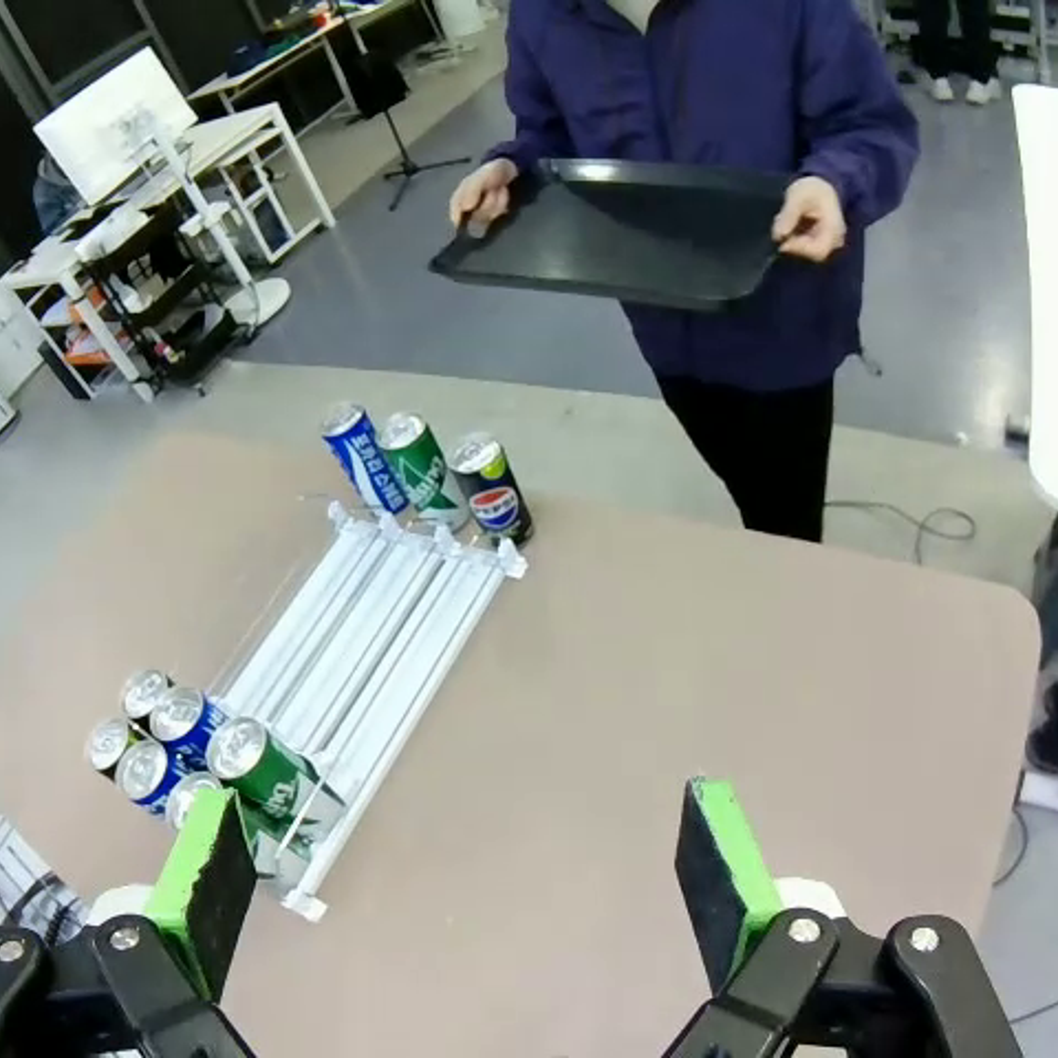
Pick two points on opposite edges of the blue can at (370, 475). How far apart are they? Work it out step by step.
True size ≈ 13.1 cm
Edge pixels: (336, 406), (389, 513)
Apparent size = √((389 - 336)² + (513 - 406)²) = 119 px
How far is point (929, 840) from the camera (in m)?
0.481
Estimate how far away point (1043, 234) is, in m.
0.843
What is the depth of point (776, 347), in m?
0.879
